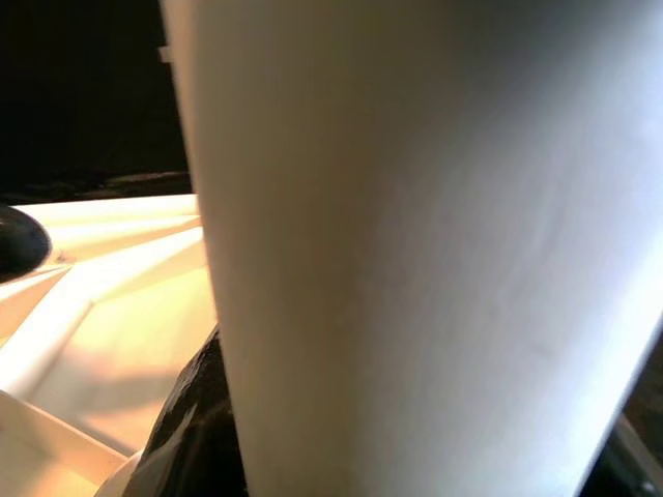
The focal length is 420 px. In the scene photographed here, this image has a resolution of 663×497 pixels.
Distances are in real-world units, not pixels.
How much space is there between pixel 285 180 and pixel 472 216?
0.022m

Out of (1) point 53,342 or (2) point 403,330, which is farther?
(1) point 53,342

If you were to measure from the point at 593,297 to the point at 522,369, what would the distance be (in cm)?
1.3

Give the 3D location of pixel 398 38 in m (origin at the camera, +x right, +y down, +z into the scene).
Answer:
(0.007, -0.020, 0.041)

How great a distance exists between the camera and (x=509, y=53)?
0.043 meters

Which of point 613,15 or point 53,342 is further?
point 53,342

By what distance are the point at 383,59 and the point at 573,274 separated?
0.113ft

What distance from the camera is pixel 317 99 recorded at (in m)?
0.044

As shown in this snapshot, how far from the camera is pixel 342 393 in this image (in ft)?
0.184

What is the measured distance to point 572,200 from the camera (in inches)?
1.90

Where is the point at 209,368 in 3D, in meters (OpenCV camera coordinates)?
(-0.020, 0.020, 0.068)

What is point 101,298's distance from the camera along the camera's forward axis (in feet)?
0.807

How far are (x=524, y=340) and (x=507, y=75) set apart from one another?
0.032 metres

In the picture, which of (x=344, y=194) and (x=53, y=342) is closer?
(x=344, y=194)

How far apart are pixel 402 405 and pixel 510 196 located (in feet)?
0.101

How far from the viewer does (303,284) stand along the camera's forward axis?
5.2cm

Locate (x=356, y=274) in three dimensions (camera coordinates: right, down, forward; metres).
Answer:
(0.003, 0.004, 0.050)

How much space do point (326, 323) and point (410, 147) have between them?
24 millimetres

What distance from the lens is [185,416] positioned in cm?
6.2

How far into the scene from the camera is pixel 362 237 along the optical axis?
4.9 centimetres

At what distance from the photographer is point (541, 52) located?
0.140 ft
